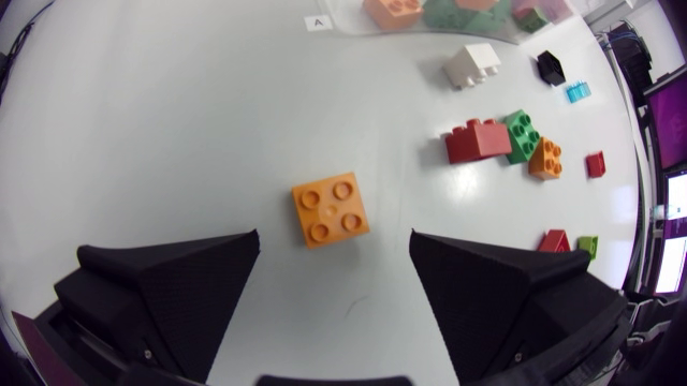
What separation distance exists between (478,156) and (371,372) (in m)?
0.16

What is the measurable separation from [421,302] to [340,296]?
0.05 m

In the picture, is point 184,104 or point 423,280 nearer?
point 423,280

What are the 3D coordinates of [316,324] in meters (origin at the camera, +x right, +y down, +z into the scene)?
(-0.010, 0.088, 0.124)

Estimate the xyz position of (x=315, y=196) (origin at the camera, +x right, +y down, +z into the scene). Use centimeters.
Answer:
(-0.9, 1.0, 11.5)

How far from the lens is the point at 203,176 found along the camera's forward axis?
12.6 cm

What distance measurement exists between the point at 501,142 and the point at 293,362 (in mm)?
189

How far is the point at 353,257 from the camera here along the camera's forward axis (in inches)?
5.22

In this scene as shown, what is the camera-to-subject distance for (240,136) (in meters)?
0.13

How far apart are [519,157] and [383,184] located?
0.12m

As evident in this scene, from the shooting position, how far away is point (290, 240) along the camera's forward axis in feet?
0.42

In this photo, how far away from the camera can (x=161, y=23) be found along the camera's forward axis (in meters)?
0.13

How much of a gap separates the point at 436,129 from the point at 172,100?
0.18 metres

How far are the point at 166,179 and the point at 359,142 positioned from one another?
4.70 inches

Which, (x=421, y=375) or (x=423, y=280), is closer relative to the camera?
(x=423, y=280)

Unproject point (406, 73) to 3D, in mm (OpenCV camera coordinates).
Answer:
(51, -71, 154)

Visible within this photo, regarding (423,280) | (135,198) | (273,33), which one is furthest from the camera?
(273,33)

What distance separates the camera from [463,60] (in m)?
0.14

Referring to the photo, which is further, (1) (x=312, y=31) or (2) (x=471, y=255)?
(1) (x=312, y=31)

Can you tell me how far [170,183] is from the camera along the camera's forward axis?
0.402 feet

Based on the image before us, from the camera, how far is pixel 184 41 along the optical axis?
0.442 ft

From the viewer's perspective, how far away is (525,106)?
6.77 inches

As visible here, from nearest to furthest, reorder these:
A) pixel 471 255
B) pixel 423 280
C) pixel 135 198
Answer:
pixel 471 255 < pixel 423 280 < pixel 135 198
